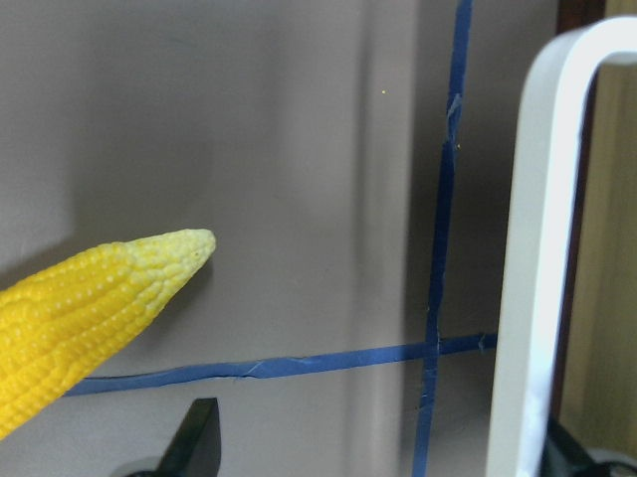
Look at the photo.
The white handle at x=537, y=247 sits 8.0 cm from the gripper's fingertips.
